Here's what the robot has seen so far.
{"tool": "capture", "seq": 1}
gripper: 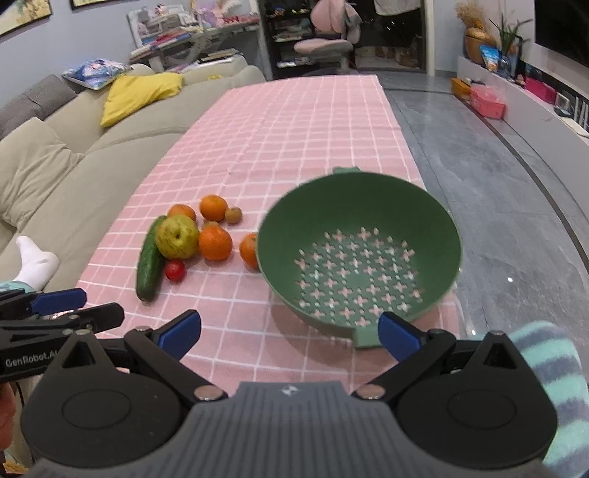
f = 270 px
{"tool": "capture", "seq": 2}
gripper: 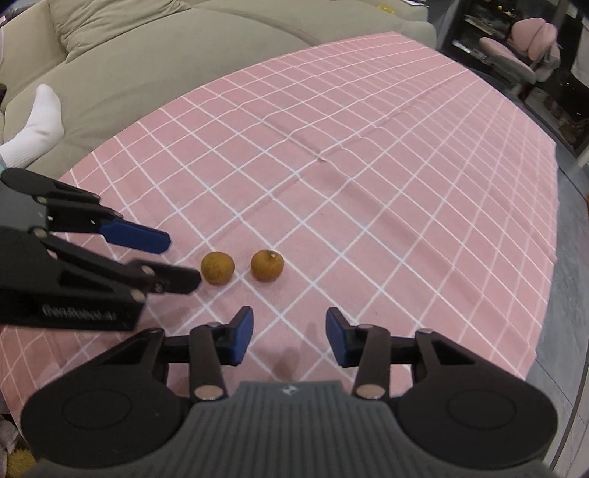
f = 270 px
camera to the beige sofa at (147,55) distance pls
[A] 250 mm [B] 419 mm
B
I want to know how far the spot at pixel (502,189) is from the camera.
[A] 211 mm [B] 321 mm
B
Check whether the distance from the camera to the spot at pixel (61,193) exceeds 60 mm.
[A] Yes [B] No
A
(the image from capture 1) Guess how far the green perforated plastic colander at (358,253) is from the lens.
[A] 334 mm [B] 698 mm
A
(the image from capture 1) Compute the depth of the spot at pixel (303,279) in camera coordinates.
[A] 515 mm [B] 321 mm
B
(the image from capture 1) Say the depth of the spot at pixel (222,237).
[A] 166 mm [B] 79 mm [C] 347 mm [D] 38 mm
C
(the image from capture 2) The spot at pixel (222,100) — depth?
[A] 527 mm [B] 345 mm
B
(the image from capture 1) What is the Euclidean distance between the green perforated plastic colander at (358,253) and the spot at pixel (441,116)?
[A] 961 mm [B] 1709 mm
B
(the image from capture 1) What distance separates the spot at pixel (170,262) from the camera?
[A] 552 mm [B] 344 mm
B
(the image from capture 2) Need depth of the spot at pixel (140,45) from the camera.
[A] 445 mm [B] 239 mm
A
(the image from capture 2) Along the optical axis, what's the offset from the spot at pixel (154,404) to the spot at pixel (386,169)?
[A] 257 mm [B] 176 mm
A
